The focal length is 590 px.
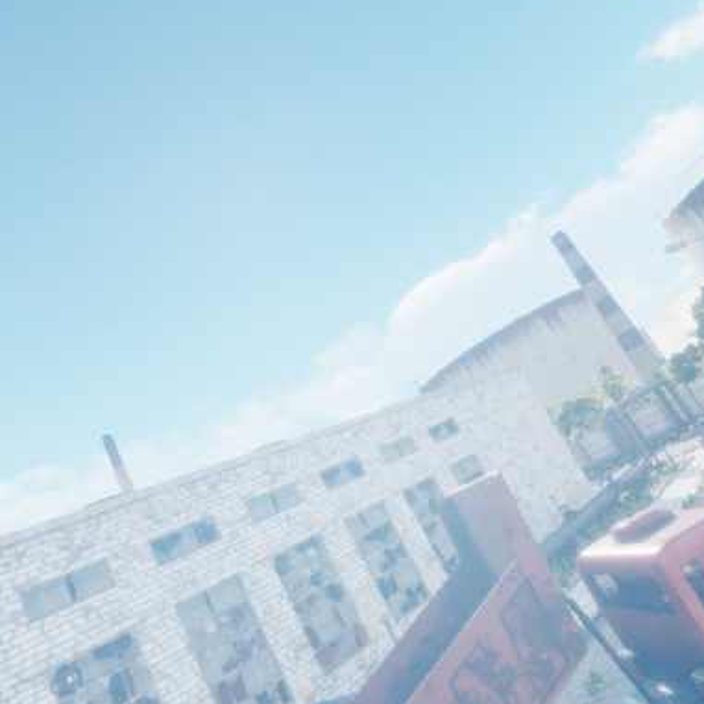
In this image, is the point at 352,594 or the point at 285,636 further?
the point at 352,594

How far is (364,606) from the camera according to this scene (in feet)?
84.7

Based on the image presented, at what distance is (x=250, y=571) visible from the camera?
23.5 m

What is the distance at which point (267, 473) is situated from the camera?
87.1 ft

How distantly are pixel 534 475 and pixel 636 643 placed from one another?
96.8 feet

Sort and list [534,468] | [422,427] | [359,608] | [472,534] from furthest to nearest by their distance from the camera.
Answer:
1. [534,468]
2. [422,427]
3. [359,608]
4. [472,534]

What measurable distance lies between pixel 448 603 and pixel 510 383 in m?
33.9

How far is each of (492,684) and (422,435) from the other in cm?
2660

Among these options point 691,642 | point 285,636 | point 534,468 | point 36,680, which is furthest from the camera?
point 534,468

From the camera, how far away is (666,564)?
8.75 meters

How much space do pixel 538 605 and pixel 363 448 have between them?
2285 centimetres

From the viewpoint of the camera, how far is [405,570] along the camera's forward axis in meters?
38.5

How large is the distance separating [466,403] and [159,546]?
21.3m

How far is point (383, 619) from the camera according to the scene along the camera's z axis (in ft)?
61.2

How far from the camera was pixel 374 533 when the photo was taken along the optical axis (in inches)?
1747

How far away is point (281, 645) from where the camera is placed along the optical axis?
2266cm

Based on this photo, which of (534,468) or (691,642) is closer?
(691,642)

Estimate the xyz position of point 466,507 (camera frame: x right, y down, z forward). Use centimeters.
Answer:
(210, 290, 1086)

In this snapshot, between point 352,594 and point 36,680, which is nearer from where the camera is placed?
point 36,680

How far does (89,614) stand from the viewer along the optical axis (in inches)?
761

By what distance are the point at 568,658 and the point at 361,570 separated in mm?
19773

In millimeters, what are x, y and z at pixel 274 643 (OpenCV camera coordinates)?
(-3021, 11382, 22531)

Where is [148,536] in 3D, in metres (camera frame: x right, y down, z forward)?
(-7.65, 7.02, 21.88)
